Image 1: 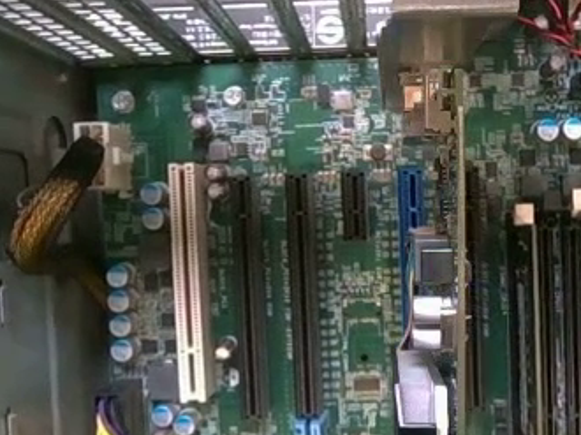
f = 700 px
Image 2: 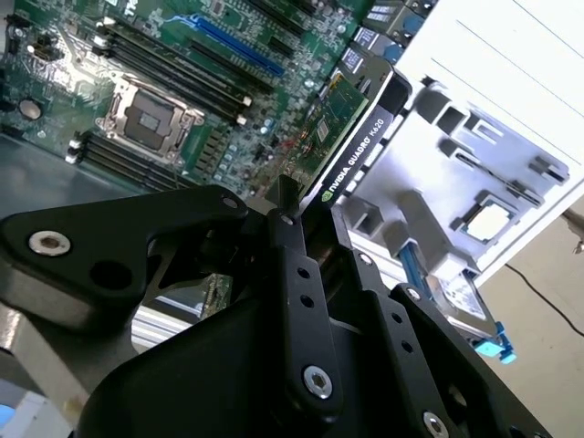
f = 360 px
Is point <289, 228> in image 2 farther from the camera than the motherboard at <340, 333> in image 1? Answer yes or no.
no
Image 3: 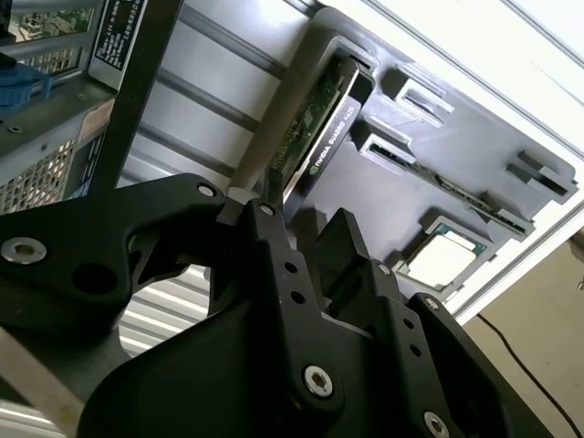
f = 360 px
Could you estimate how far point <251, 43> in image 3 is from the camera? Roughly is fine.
22 centimetres
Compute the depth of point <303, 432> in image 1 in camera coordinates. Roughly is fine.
25 centimetres
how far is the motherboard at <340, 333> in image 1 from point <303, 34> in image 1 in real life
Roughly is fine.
11 centimetres
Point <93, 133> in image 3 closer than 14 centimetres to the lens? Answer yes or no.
no
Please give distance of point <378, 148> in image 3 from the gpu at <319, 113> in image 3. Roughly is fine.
7 centimetres
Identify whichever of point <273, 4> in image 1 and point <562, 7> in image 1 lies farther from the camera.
point <562, 7> in image 1
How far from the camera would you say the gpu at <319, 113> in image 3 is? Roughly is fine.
17 centimetres
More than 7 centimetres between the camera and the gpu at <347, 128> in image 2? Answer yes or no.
yes
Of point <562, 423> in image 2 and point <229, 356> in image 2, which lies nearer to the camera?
point <229, 356> in image 2
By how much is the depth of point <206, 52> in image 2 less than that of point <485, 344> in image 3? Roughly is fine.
127 centimetres
